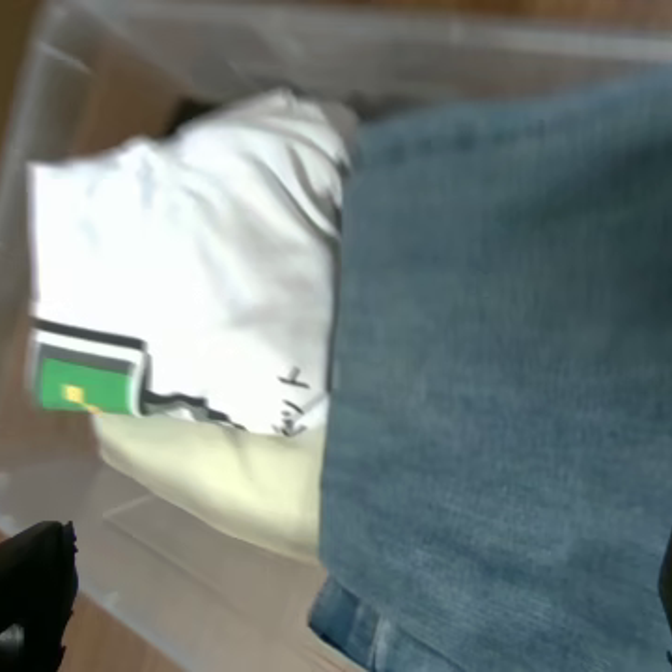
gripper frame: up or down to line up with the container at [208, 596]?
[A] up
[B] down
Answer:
B
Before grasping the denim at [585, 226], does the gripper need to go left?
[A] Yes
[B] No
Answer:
B
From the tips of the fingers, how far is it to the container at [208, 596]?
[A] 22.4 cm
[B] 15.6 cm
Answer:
A
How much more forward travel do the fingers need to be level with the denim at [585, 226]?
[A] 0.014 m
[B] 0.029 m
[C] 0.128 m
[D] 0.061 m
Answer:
C
